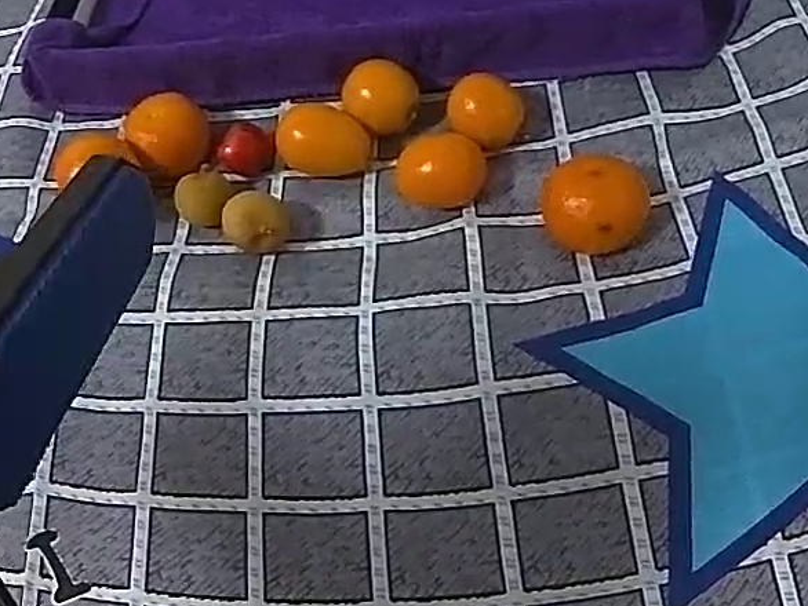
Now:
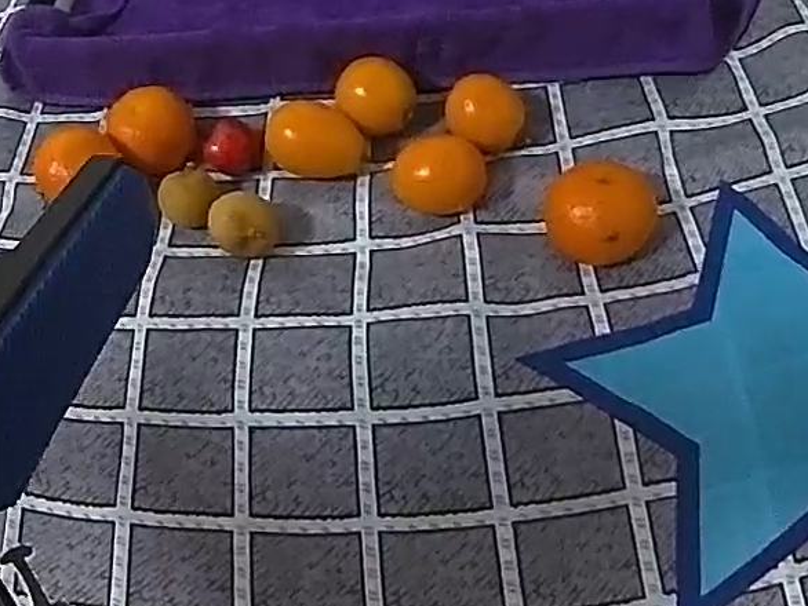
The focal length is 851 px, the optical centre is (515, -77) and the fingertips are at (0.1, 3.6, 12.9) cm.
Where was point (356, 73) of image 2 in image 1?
[362, 75]
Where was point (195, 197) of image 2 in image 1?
[209, 197]
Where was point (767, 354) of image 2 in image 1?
[757, 339]
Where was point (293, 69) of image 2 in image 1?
[302, 73]
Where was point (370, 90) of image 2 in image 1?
[375, 91]
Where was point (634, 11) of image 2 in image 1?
[630, 9]
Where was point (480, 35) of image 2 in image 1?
[481, 36]
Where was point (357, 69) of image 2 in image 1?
[363, 71]
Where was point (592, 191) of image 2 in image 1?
[586, 183]
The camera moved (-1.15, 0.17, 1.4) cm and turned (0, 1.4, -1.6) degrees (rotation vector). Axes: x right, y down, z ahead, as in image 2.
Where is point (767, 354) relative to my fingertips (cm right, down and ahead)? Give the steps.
Match in image 1: (757, 339)
Lens distortion: too large to triangulate
Depth ~ 25.9 cm
Right of the camera ~ 8.7 cm
Down from the camera ~ 15.0 cm
Offset = (right, down, depth) - fingertips = (8.7, 15.0, 25.9) - (0.1, 3.6, 12.9) = (8.6, 11.4, 13.0) cm
If I closed now, would that point be between the fingertips? no
